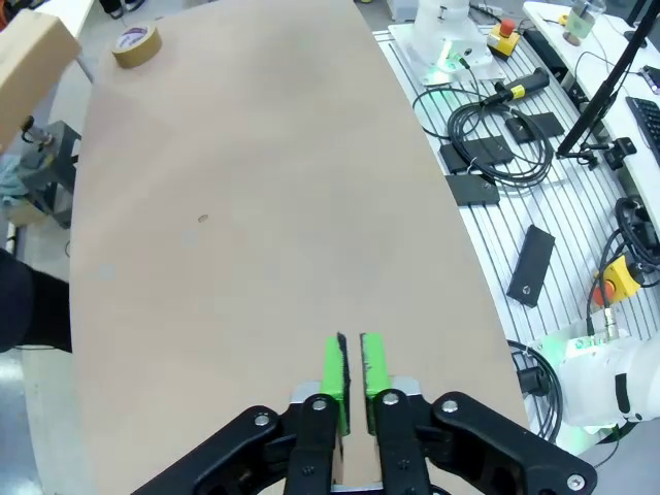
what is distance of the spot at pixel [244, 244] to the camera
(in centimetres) The camera is 49.2 cm from the spot at pixel [244, 244].
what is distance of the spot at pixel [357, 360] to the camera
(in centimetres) The camera is 43.8 cm from the spot at pixel [357, 360].
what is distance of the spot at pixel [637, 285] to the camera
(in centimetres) The camera is 51.7 cm from the spot at pixel [637, 285].
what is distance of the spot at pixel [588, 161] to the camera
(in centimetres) The camera is 64.1 cm from the spot at pixel [588, 161].
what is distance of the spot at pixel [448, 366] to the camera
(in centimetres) The camera is 43.1 cm from the spot at pixel [448, 366].
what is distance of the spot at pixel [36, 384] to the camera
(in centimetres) The camera is 124.6 cm from the spot at pixel [36, 384].
